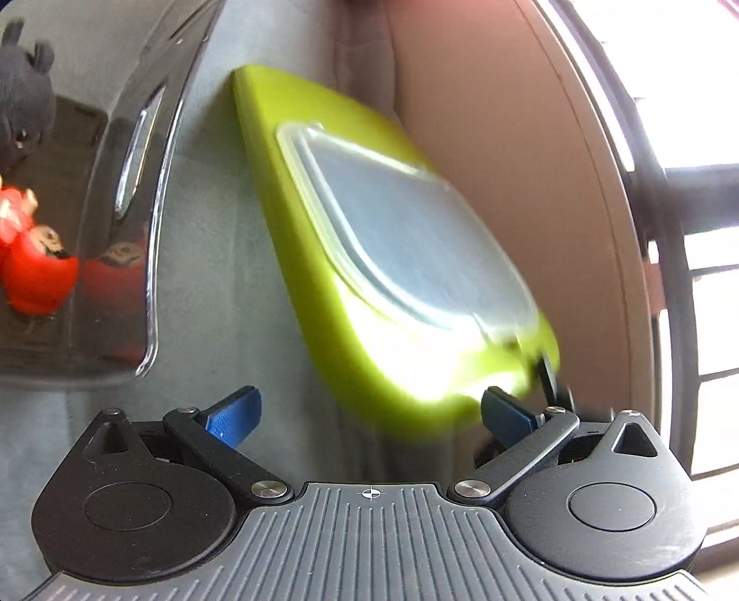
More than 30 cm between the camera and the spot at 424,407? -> No
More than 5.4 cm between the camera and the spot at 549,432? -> Yes
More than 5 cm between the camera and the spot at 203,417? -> Yes
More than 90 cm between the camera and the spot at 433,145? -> No
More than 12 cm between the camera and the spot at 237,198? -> Yes
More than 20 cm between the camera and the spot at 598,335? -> Yes
